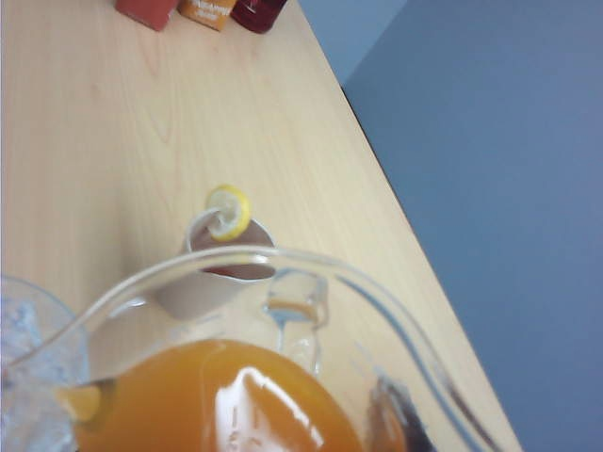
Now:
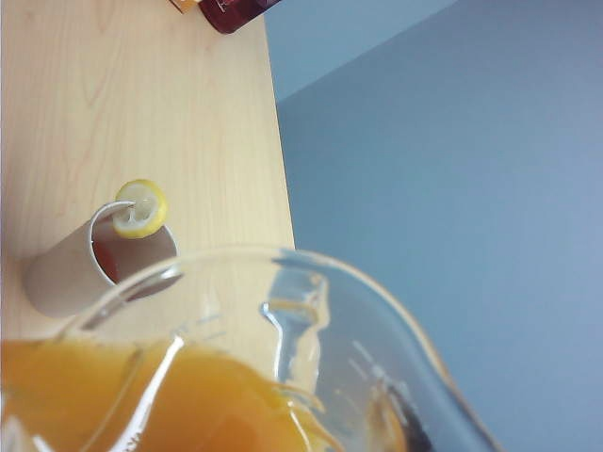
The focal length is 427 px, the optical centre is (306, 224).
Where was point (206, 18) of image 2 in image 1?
[243, 26]
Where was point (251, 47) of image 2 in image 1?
[294, 34]
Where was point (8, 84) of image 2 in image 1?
[95, 150]
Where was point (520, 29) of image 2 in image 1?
out of view
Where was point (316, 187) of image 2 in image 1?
[414, 146]
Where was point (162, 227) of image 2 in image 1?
[251, 222]
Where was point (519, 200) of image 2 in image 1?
out of view
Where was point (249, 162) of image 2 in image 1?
[326, 141]
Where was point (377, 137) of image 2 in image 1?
[460, 69]
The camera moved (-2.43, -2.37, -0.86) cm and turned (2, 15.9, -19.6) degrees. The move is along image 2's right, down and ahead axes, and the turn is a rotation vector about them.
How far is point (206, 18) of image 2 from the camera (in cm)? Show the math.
In image 1: (243, 26)
Lens distortion: small
With the camera's turn undone = (243, 26) rotated by (-2, -15.9, 19.6) degrees = (192, 2)
Disparity in y = 2 − 18 = -16 px
Pixels from centre = 2 − 224 = -222 px
Depth = (focal length × move down − pixels from centre × move ahead) ÷ disparity = (427 × (-2.37) − (-222) × (-0.86)) ÷ (-16) = (-1011.99 − 190.92) ÷ (-16) = -1202.91 ÷ (-16) = 75.2 cm
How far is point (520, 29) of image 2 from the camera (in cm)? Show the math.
In image 1: out of view, so can't triangulate
Depth by eye ≈ 192.1 cm
